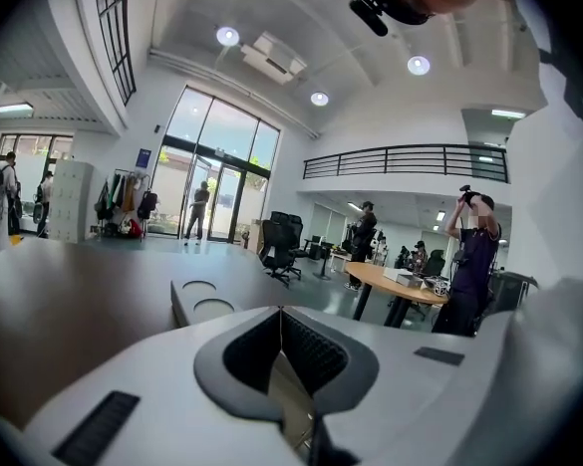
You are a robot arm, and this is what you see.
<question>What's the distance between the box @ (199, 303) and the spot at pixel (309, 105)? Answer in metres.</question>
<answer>approx 7.391 metres</answer>
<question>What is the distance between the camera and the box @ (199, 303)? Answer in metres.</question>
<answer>The box @ (199, 303) sits about 0.275 metres away.</answer>
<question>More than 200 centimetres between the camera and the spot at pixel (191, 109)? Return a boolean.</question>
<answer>True</answer>
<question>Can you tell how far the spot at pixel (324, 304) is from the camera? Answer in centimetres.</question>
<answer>Estimated at 225.3 centimetres.</answer>
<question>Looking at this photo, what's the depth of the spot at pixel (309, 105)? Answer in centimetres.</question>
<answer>The depth is 513.5 centimetres.</answer>
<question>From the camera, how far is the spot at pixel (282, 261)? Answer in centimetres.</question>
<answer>The spot at pixel (282, 261) sits about 234.2 centimetres away.</answer>
